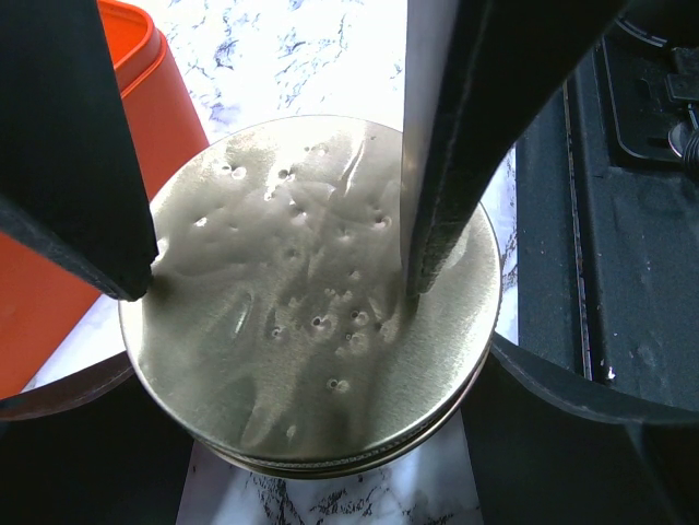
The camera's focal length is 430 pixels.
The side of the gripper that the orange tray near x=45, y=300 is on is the left.
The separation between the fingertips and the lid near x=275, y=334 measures 2.7 inches.
